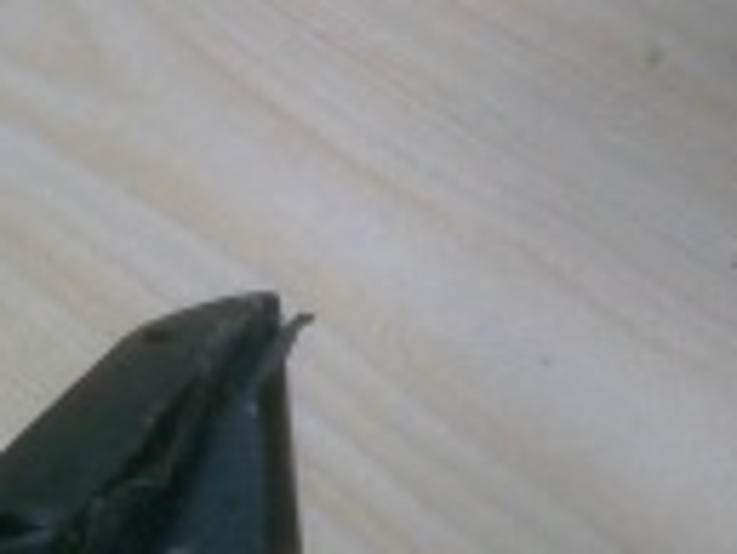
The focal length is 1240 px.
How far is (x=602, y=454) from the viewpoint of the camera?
137 millimetres

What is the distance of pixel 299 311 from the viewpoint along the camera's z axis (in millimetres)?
158

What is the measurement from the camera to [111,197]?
0.175m

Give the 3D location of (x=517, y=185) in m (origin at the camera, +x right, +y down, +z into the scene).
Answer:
(0.019, -0.012, 0.158)

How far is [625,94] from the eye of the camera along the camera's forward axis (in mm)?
161

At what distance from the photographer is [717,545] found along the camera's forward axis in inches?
5.03

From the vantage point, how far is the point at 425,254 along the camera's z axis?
0.514ft

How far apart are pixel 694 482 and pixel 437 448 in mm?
30

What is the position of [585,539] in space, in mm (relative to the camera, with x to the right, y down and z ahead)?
(24, 29, 132)

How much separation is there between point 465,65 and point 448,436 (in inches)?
2.14

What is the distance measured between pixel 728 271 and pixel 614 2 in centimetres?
4.6

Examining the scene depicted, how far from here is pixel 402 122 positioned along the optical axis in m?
0.168

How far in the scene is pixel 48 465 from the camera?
0.246 feet

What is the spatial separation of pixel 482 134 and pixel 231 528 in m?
0.089

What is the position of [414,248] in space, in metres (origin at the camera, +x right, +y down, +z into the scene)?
(0.006, -0.004, 0.158)

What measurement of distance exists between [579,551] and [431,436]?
0.073ft

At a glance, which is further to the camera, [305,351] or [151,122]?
[151,122]

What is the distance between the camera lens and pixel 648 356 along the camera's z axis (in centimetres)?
14.1
